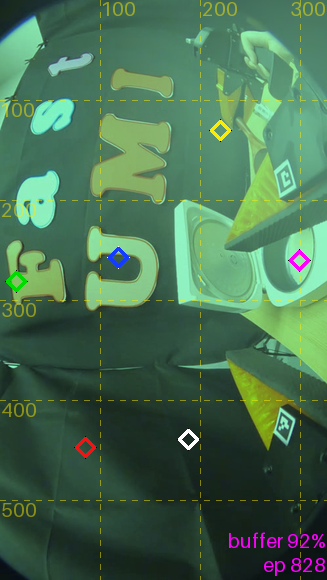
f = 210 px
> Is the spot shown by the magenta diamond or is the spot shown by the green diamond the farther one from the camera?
The spot shown by the green diamond.
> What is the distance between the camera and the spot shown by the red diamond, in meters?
Around 0.459m.
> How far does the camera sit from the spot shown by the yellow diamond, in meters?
Around 0.710m.
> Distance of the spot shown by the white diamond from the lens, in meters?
Around 0.542m.
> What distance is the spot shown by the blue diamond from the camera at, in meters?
Around 0.779m.
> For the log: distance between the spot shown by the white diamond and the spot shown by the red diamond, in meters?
Around 0.369m.
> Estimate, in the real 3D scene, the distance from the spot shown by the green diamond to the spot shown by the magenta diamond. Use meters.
Around 1.167m.
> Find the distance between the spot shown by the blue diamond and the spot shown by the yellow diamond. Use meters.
Around 0.778m.
